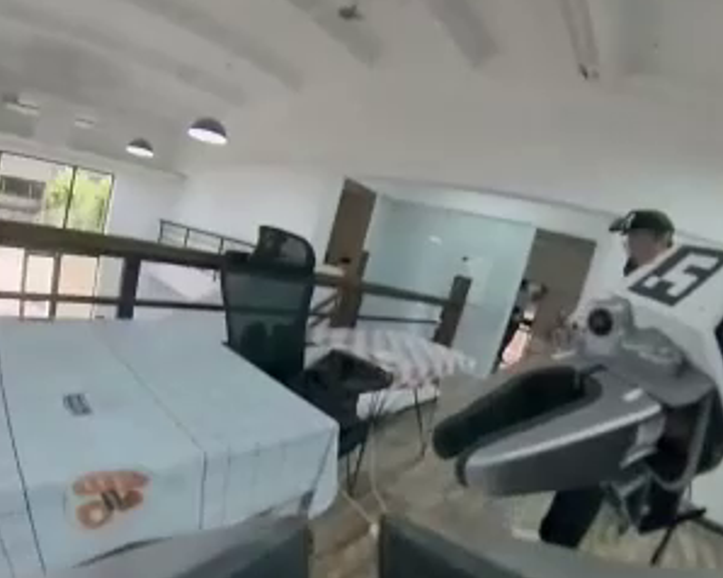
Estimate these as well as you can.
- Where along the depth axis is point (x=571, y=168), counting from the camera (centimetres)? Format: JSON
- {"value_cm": 301}
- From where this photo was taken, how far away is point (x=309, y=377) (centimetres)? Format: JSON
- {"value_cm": 151}
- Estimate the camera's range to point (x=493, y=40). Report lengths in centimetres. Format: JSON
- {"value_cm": 307}
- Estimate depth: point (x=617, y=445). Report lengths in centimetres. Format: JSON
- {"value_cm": 15}
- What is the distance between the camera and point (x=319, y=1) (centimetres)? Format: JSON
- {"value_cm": 313}
